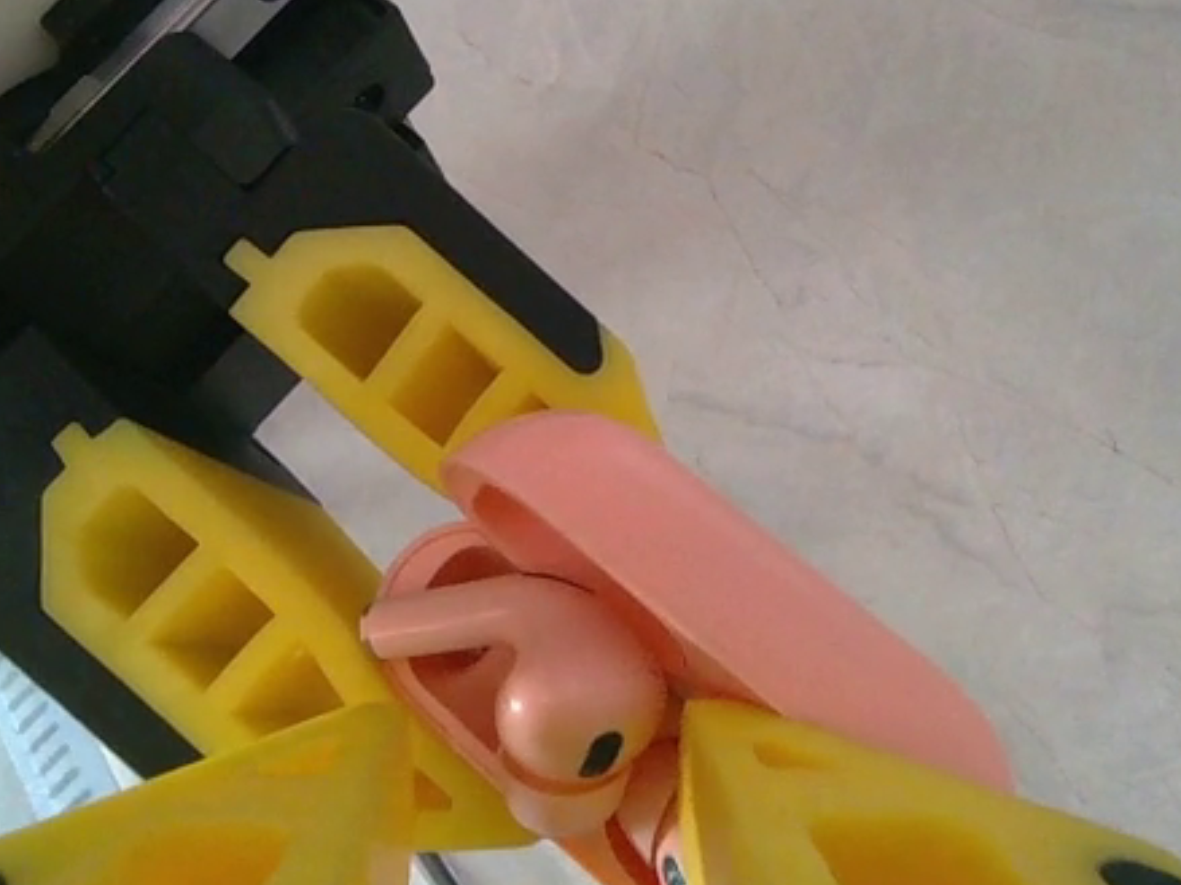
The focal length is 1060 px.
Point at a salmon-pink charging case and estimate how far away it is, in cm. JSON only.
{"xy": [566, 496], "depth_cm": 9.5}
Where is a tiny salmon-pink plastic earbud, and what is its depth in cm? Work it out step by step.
Pixel: (582, 698)
Opposite edges: (451, 583), (626, 784)
Size in pixels = sqrt((626 - 451)**2 + (784 - 583)**2) = 267 px
True size ~ 2.4 cm
Depth = focal length * true size / size in pixels = 1060 * 2.4 / 267 = 9.5 cm
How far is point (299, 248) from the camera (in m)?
0.11
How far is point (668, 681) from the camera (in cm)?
9.5
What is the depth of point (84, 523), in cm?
11.3
